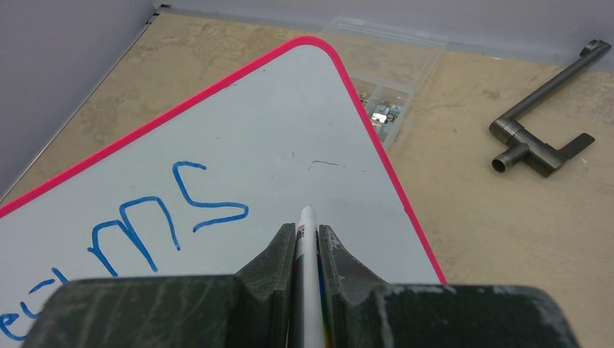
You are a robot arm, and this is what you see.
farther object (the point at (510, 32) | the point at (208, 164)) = the point at (510, 32)
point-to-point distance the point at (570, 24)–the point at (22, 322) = 64.6cm
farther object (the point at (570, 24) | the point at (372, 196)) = the point at (570, 24)
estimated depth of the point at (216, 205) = 22.7cm
